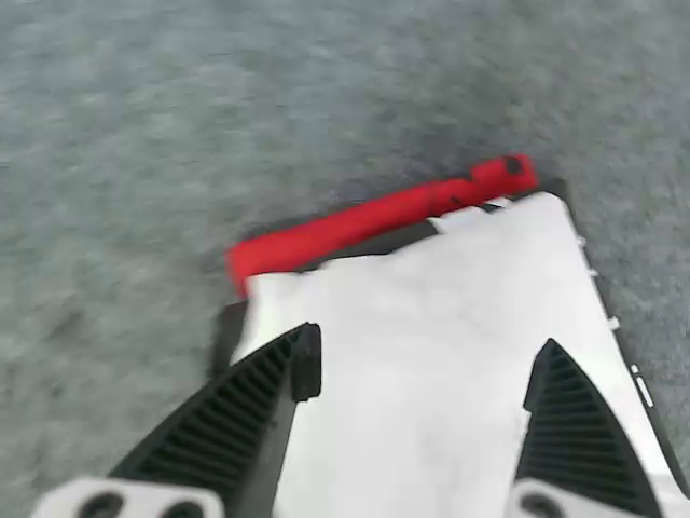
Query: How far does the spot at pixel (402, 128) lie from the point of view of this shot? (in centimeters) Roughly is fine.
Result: That's 24 cm.
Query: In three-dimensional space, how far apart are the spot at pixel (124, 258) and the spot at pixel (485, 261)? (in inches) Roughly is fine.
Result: Somewhere around 6 in.
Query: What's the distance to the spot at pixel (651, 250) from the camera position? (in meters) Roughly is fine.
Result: That's 0.25 m.
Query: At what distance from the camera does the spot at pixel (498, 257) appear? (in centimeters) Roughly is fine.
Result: Roughly 21 cm from the viewpoint.
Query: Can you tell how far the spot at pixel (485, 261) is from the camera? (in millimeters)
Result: I'd estimate 208 mm.
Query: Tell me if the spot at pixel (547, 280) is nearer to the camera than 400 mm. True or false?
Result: true
